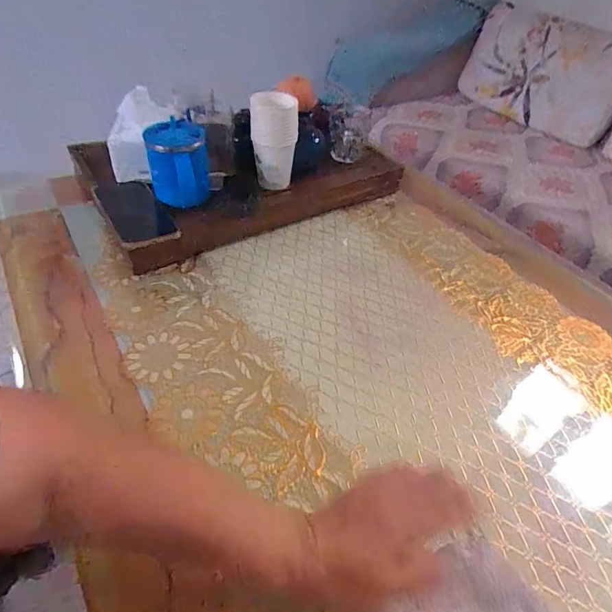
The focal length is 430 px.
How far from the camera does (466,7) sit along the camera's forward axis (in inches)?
48.84

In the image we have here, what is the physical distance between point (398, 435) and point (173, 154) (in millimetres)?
457

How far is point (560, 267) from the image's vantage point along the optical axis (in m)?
0.69

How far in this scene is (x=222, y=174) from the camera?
2.320ft

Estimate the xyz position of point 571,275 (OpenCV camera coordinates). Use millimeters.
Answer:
(437, -51, 681)

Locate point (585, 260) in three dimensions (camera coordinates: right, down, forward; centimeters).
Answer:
(63.5, -10.4, 93.4)

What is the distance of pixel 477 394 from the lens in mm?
524

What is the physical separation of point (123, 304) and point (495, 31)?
1586mm

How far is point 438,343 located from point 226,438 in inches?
11.81

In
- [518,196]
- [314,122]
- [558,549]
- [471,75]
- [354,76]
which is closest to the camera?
[558,549]

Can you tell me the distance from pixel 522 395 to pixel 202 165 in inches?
20.22

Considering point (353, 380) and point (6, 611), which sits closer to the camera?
point (353, 380)

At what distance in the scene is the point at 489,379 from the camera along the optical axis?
0.54m

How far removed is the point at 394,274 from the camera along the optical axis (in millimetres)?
658

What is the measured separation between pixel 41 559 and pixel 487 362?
0.77 metres

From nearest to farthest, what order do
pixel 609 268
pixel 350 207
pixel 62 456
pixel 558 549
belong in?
pixel 62 456
pixel 558 549
pixel 350 207
pixel 609 268

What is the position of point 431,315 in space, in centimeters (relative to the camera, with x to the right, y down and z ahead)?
(18.4, 1.2, 61.5)

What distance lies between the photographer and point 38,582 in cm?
74.4

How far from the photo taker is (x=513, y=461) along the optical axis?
46.6cm

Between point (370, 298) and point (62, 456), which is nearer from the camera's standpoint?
point (62, 456)

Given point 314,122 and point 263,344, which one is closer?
point 263,344

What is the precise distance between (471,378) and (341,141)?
44.9 cm

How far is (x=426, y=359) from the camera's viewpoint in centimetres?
55.5
